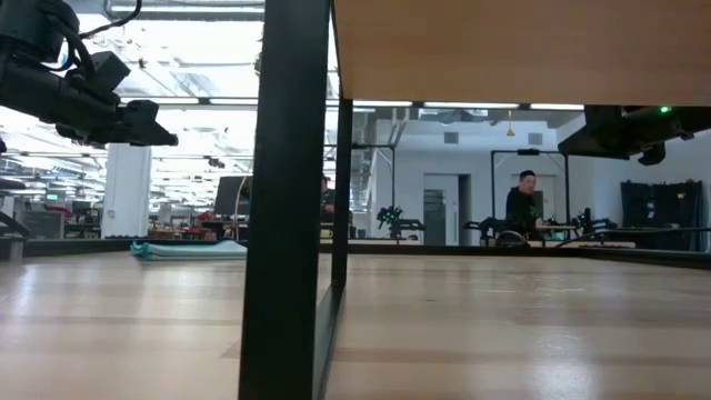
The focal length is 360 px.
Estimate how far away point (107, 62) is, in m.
0.475
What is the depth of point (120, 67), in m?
0.491
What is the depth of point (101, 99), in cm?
47.7
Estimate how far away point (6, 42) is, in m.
0.398
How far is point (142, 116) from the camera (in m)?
0.457
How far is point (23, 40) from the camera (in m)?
0.400
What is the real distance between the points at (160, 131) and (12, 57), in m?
0.173
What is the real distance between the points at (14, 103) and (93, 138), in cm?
12.8
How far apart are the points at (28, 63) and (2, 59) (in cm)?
2.1
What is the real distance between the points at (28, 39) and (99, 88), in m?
0.081
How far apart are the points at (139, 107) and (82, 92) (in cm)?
7.4
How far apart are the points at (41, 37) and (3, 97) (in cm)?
7.9
